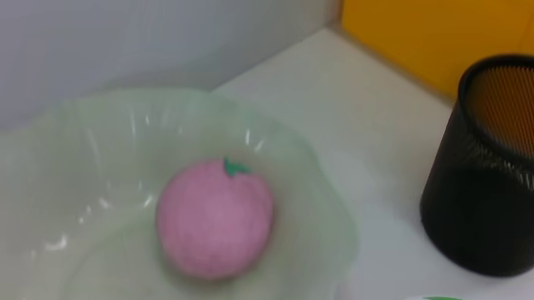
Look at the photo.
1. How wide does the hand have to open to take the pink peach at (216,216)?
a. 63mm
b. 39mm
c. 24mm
a
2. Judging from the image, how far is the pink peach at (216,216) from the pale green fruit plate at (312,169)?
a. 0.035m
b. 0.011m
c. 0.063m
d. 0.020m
c
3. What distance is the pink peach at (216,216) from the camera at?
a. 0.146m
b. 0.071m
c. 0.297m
c
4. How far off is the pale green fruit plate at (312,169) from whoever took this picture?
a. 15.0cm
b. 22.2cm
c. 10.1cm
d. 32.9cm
d
